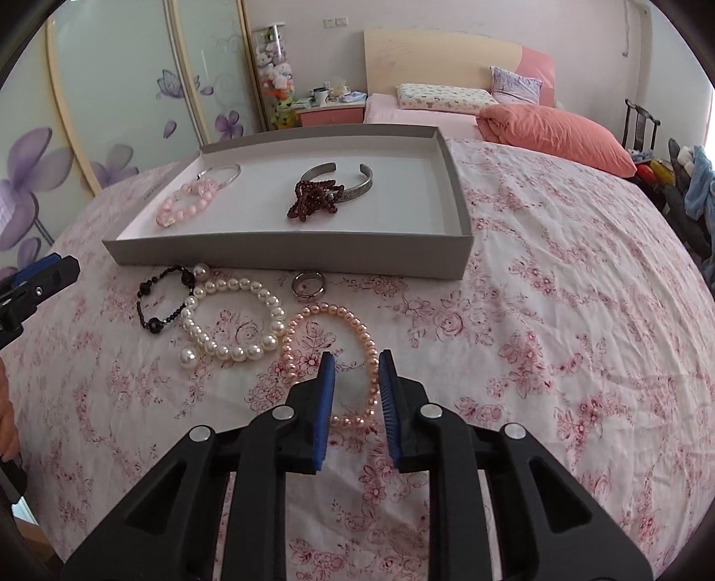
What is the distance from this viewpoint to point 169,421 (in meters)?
0.114

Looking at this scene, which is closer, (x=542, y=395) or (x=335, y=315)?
(x=542, y=395)

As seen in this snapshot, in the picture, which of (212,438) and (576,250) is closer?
(212,438)

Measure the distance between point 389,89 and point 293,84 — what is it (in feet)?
2.349

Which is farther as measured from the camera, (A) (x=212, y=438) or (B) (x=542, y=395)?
(B) (x=542, y=395)

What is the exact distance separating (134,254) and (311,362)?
0.198 meters

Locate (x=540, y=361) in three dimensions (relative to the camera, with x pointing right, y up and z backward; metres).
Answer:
(0.099, -0.039, -0.122)

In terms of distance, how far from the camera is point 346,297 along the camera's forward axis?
0.529 feet

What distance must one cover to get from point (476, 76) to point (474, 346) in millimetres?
2192

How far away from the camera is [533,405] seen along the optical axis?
108 millimetres

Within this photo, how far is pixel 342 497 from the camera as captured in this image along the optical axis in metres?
0.092

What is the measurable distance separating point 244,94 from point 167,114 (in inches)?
33.46

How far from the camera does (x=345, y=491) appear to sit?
94 millimetres

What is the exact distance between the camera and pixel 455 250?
14.2 centimetres

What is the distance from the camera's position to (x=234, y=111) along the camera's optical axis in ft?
4.855

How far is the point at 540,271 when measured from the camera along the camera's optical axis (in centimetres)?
16.3

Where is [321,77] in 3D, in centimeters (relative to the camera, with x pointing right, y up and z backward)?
(-27.5, 161.6, -162.9)
